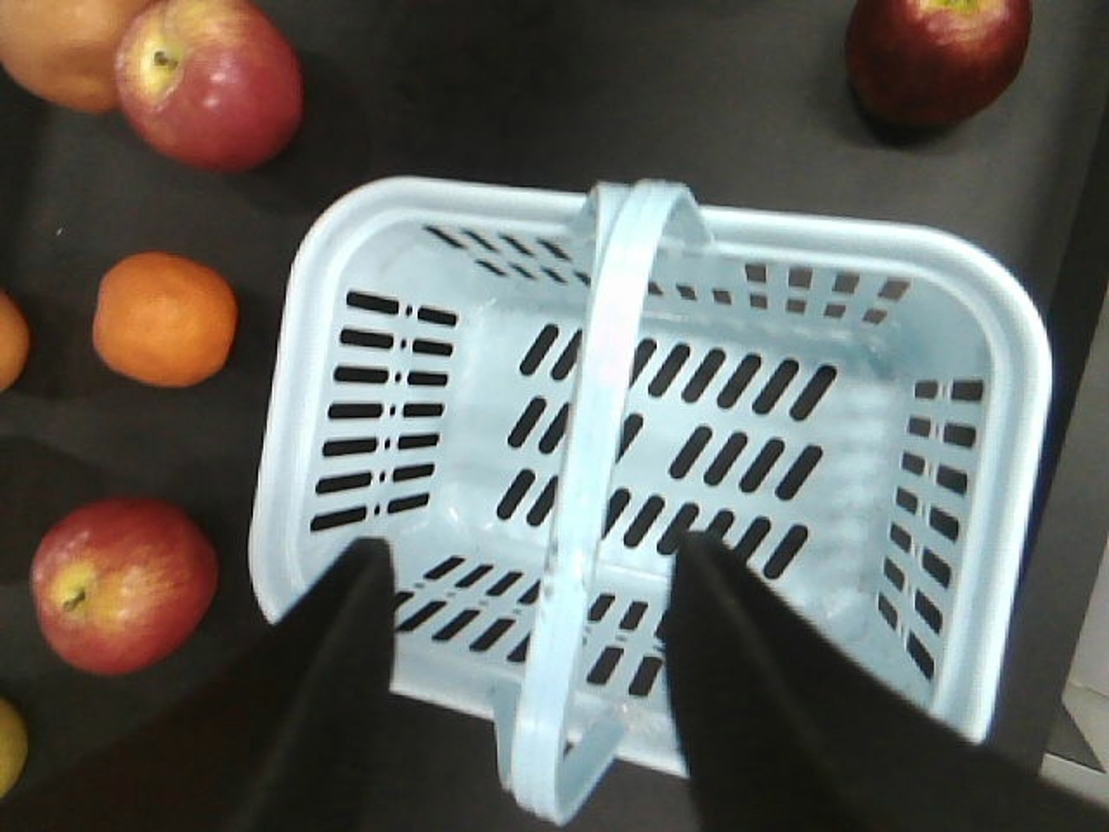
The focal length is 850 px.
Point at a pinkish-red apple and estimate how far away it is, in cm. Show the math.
Pixel: (125, 571)
Edge pixels: (105, 500), (146, 665)
Size in pixels = sqrt((146 - 105)^2 + (665 - 500)^2) = 170 px
Actual size: about 9.1 cm
Distance from the camera = focal length * actual size / size in pixels = 850 * 9.1 / 170 = 45.5 cm
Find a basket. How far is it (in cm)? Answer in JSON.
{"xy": [532, 385], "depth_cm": 46.1}
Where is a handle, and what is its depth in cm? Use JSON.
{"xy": [551, 779], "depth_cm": 21.1}
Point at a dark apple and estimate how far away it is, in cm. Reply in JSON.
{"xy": [929, 61], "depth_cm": 35.2}
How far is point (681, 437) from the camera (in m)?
0.438
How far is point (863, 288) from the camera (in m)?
0.314
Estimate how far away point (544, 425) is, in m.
0.458
